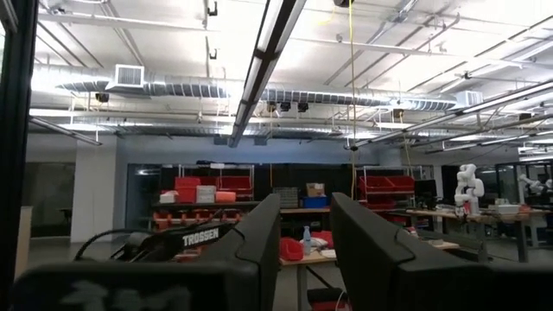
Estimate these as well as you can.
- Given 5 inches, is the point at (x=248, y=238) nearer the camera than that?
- yes
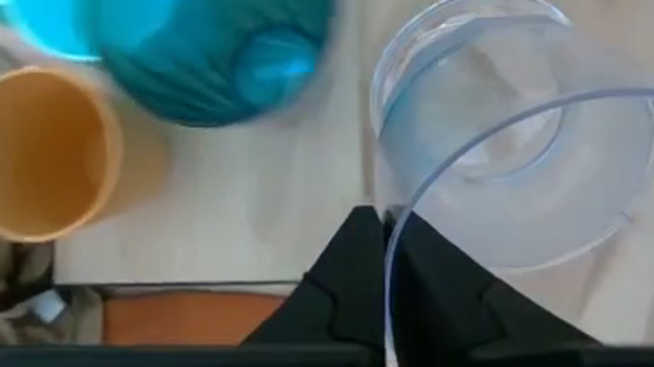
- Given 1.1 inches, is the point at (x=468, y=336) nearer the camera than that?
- no
